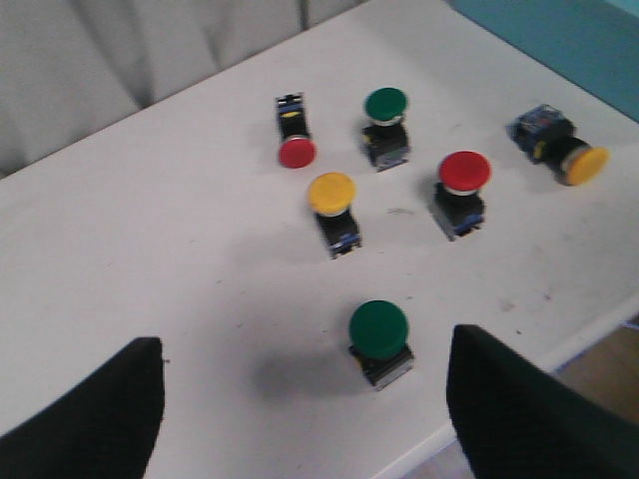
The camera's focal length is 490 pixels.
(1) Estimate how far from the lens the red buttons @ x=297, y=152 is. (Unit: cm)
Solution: roughly 47.2 centimetres
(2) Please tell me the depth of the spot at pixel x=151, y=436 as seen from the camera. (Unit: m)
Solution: roughly 0.098 metres
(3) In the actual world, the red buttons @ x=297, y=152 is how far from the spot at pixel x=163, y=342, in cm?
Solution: roughly 20.9 centimetres
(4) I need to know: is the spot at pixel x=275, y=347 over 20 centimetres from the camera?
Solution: yes
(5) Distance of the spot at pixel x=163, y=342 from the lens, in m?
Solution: roughly 0.404 metres
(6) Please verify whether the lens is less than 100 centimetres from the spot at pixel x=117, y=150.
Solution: yes
